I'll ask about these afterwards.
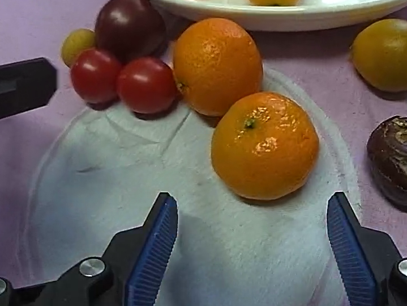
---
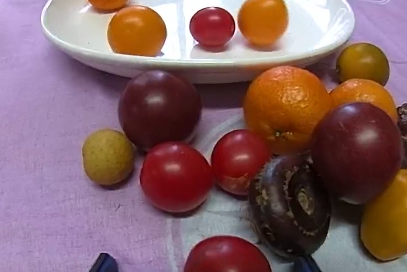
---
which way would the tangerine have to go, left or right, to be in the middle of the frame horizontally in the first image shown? Left
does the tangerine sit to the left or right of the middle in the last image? Right
